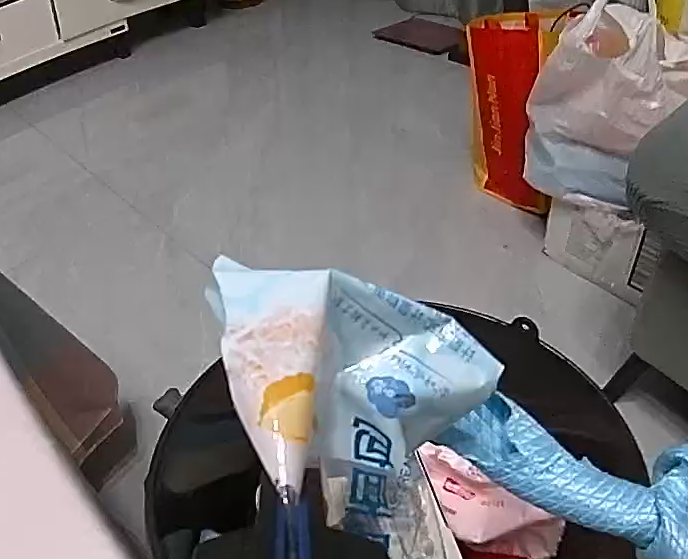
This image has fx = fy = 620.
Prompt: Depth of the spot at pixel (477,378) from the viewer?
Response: 14.8 centimeters

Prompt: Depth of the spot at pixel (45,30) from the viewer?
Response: 161.9 centimeters

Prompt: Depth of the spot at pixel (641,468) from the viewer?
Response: 25.0 centimeters

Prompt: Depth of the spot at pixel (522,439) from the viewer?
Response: 16.7 centimeters

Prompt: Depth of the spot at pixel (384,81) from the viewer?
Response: 164.3 centimeters

